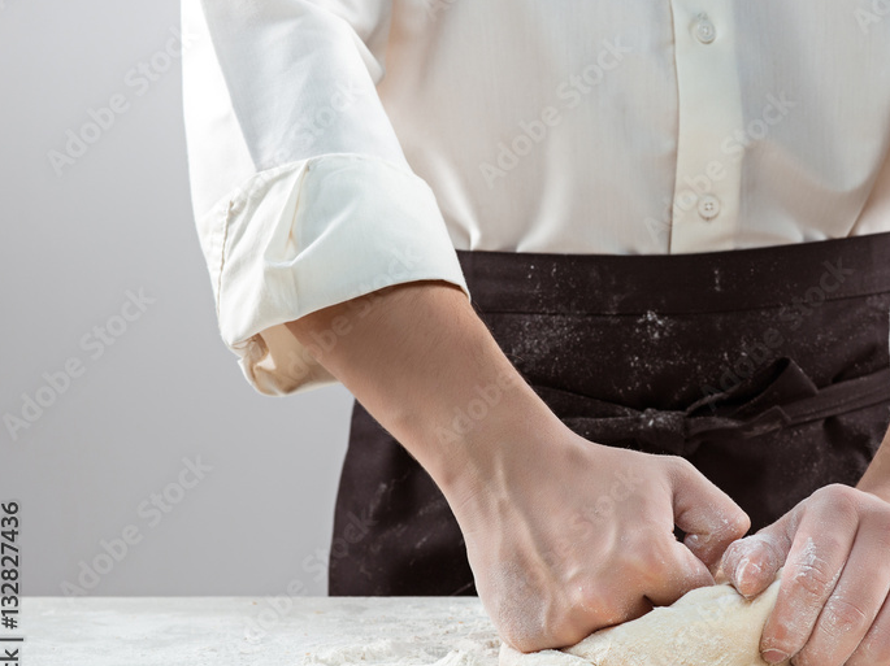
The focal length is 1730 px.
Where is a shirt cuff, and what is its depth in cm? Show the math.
Pixel: (315, 253)
Edge pixels: (218, 318), (424, 183)
Size in pixels = √((424 - 218)² + (318 - 183)²) = 246 px
True size ≈ 12.8 cm
Depth = focal length × true size / size in pixels = 1730 × 12.8 / 246 = 90.0 cm
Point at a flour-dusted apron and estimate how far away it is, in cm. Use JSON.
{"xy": [656, 384], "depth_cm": 108.3}
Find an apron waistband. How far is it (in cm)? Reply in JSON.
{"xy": [689, 278], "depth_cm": 107.7}
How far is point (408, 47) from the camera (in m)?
1.077
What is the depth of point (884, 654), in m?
0.835
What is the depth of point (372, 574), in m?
1.133
